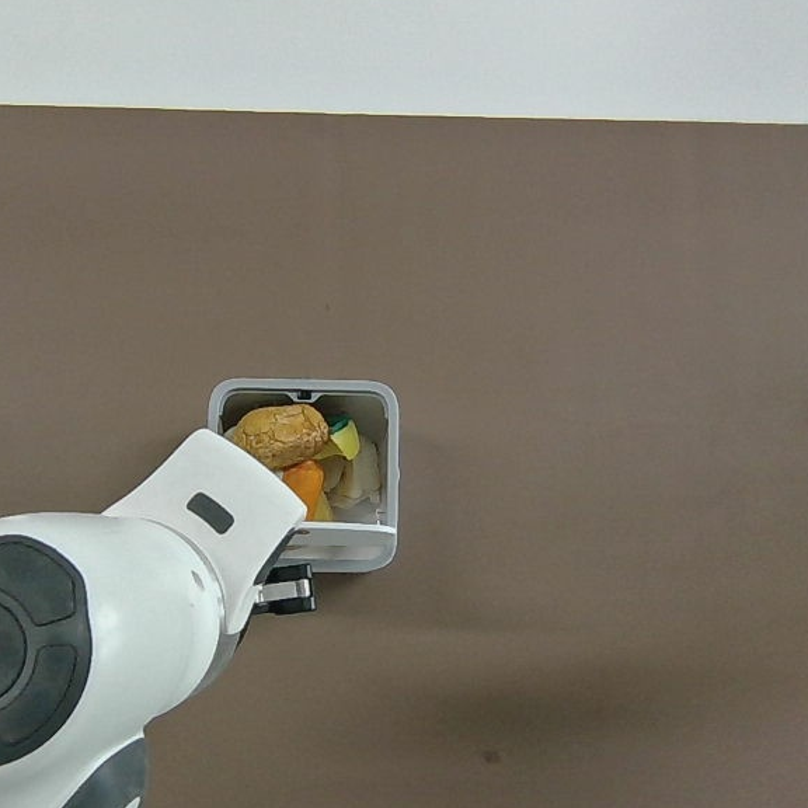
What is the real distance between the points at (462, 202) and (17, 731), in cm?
75.7
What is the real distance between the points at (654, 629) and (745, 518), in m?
0.136
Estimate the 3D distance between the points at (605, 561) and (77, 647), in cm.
66.9
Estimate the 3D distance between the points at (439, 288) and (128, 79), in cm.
36.7
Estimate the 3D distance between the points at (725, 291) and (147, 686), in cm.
76.5
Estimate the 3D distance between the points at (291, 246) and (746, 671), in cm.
57.2
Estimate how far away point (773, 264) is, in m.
0.915
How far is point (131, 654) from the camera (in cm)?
31.5
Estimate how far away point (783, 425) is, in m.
0.892
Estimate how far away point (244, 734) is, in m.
0.852
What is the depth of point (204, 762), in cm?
84.9
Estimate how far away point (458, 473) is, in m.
0.885
